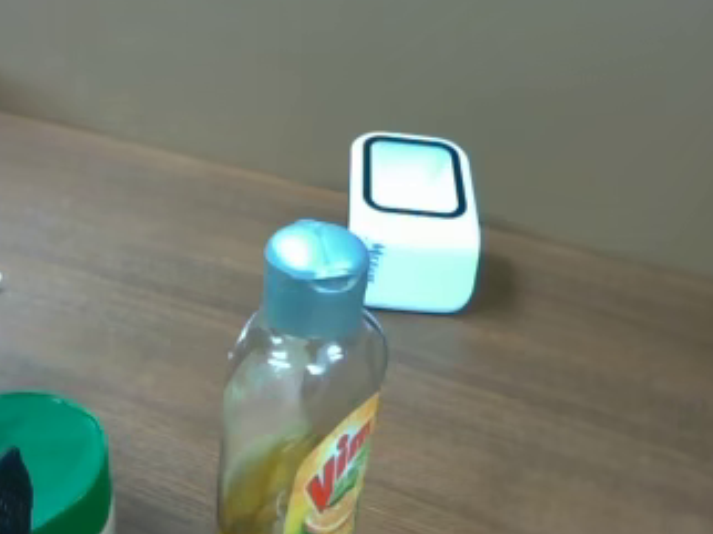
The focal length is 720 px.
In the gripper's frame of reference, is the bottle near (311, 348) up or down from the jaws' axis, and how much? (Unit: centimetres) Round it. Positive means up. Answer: -5
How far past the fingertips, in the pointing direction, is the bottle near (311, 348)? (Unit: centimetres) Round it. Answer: 10
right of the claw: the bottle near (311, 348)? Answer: No
